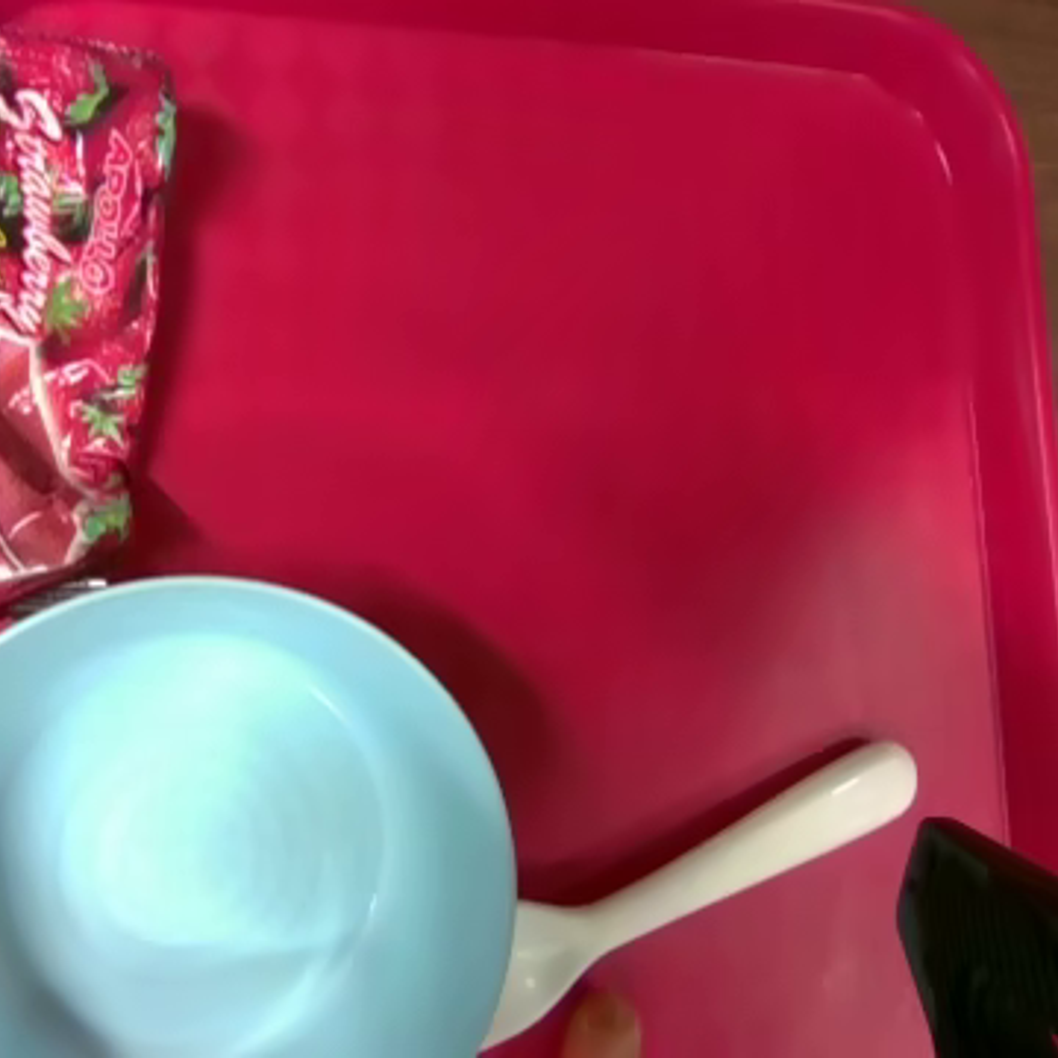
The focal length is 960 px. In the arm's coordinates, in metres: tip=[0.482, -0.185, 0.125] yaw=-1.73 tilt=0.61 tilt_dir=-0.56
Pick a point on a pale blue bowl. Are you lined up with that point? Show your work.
Pale blue bowl: pixel (201, 759)
Spot straight below the gripper: (296, 731)
Gap right in the picture ≈ -0.020 m
Gap up in the picture ≈ -0.006 m
Picture right, in the arm's axes = (cos(yaw), sin(yaw)) = (cos(-1.73), sin(-1.73)) = (-0.159, -0.987)
Picture up, in the arm's axes = (-sin(yaw), cos(yaw)) = (0.987, -0.159)
Move = gap right * picture right + gap up * picture up = -0.020 * (-0.159, -0.987) + (-0.006) * (0.987, -0.159) = (-0.003, 0.021) m
New position = tip + move = (0.482, -0.185) + (-0.003, 0.021) = (0.479, -0.164) m
Distance to move = sqrt((-0.003)^2 + 0.021^2) = 0.021 m
Lined up (within 0.02 m)? 0.021 >= 0.02, so no
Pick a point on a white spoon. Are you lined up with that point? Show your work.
White spoon: pixel (853, 794)
Spot straight below the gripper: (296, 731)
Gap right in the picture ≈ 0.145 m
Gap up in the picture ≈ -0.019 m
Picture right, in the arm's axes = (cos(yaw), sin(yaw)) = (cos(-1.73), sin(-1.73)) = (-0.159, -0.987)
Picture up, in the arm's axes = (-sin(yaw), cos(yaw)) = (0.987, -0.159)
Move = gap right * picture right + gap up * picture up = 0.145 * (-0.159, -0.987) + (-0.019) * (0.987, -0.159) = (-0.042, -0.140) m
New position = tip + move = (0.482, -0.185) + (-0.042, -0.140) = (0.440, -0.325) m
Distance to move = sqrt((-0.042)^2 + (-0.140)^2) = 0.146 m
Lined up (within 0.02 m)? 0.146 >= 0.02, so no
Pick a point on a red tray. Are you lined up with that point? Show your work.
Red tray: pixel (606, 407)
Spot straight below the gripper: (296, 731)
Gap right in the picture ≈ 0.078 m
Gap up in the picture ≈ 0.080 m
Picture right, in the arm's axes = (cos(yaw), sin(yaw)) = (cos(-1.73), sin(-1.73)) = (-0.159, -0.987)
Picture up, in the arm's axes = (-sin(yaw), cos(yaw)) = (0.987, -0.159)
Move = gap right * picture right + gap up * picture up = 0.078 * (-0.159, -0.987) + 0.080 * (0.987, -0.159) = (0.067, -0.090) m
New position = tip + move = (0.482, -0.185) + (0.067, -0.090) = (0.549, -0.275) m
Distance to move = sqrt(0.067^2 + (-0.090)^2) = 0.112 m
Lined up (within 0.02 m)? 0.112 >= 0.02, so no
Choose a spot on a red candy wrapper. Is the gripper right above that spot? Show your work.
Red candy wrapper: pixel (19, 307)
Spot straight below the gripper: (296, 731)
Gap right in the picture ≈ -0.061 m
Gap up in the picture ≈ 0.089 m
Picture right, in the arm's axes = (cos(yaw), sin(yaw)) = (cos(-1.73), sin(-1.73)) = (-0.159, -0.987)
Picture up, in the arm's axes = (-sin(yaw), cos(yaw)) = (0.987, -0.159)
Move = gap right * picture right + gap up * picture up = -0.061 * (-0.159, -0.987) + 0.089 * (0.987, -0.159) = (0.098, 0.046) m
New position = tip + move = (0.482, -0.185) + (0.098, 0.046) = (0.580, -0.139) m
Distance to move = sqrt(0.098^2 + 0.046^2) = 0.108 m
Lined up (within 0.02 m)? 0.108 >= 0.02, so no
